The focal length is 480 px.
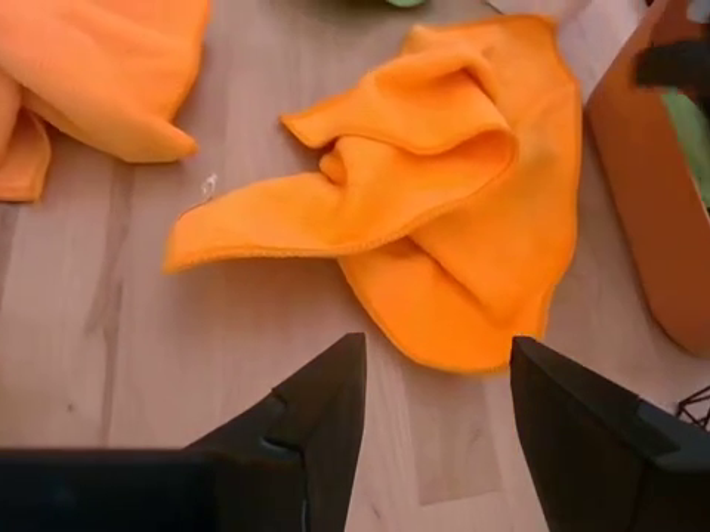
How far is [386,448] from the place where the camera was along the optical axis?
0.236 meters

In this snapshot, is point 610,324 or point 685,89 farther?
point 610,324

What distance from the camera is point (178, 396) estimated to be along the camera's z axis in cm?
22.3

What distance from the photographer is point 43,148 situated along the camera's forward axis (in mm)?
247

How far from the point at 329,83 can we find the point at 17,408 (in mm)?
248

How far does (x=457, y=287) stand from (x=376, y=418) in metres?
0.091

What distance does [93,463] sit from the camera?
0.036 metres

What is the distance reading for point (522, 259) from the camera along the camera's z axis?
293mm

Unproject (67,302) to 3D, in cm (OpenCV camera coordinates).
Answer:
(-13.0, 1.7, 22.8)

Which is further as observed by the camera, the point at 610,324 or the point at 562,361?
the point at 610,324

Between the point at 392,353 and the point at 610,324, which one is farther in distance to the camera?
the point at 610,324

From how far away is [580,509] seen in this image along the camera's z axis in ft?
0.233

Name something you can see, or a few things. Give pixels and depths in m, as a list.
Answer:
- crumpled orange microfiber towel (431,194): 0.252 m

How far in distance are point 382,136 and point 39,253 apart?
175 mm

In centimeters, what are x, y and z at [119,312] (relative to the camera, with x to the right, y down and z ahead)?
(-10.9, 2.2, 23.1)

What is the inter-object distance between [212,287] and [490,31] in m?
0.305

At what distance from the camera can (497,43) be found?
1.241 feet

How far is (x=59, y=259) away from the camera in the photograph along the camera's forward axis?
0.235 metres
